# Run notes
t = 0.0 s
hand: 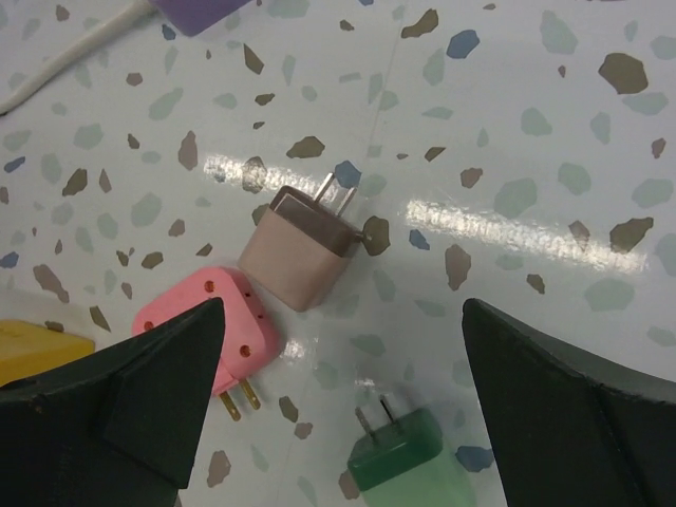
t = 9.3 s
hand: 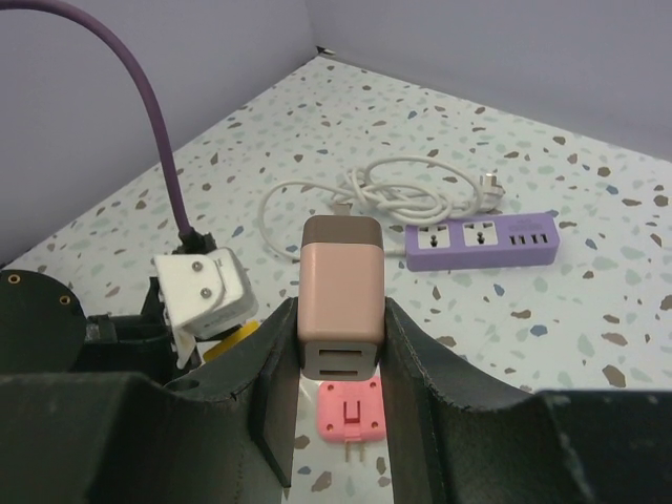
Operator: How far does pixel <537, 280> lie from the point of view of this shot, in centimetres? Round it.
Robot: 43 cm.
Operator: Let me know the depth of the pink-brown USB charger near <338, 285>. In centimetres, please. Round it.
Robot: 13 cm.
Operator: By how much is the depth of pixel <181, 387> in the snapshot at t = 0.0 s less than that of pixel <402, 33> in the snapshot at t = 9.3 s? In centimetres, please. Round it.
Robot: 58 cm.
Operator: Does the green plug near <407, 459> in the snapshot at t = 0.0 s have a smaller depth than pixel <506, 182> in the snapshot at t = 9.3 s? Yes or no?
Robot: Yes.
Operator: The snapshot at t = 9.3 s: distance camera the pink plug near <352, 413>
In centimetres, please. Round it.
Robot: 36 cm.
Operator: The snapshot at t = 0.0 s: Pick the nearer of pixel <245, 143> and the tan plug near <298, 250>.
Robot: The tan plug near <298, 250>.
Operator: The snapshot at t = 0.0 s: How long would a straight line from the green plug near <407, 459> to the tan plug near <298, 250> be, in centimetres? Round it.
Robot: 10 cm.
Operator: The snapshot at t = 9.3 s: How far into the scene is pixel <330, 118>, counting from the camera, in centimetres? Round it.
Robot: 68 cm.
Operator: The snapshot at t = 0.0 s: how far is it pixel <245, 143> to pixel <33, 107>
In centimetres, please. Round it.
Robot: 14 cm.
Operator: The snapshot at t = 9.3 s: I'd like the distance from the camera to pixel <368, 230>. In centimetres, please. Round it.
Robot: 14 cm.
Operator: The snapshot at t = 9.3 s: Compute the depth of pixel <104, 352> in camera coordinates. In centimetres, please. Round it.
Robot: 25 cm.
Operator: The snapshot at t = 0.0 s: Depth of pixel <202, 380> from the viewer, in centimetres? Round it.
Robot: 13 cm.
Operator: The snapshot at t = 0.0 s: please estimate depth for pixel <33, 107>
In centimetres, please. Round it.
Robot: 24 cm.
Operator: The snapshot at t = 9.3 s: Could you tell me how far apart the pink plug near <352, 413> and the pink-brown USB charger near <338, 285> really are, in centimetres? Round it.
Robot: 27 cm.
